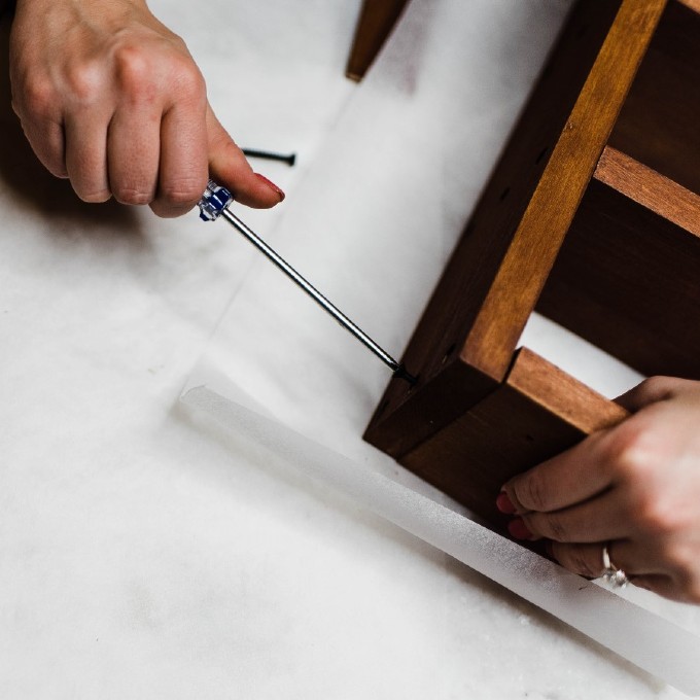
**Measure the straight-line distance from the metal screwdriver shaft at (219, 207) to the screw at (271, 155).**
My estimate is 9 centimetres.

**Could you work out the distance between the silver ring at (613, 571) and the point at (322, 385)?**
About 14 centimetres.

**Which one is more in the foreground, the silver ring at (613, 571) or the point at (396, 4)?**
The silver ring at (613, 571), it seems.

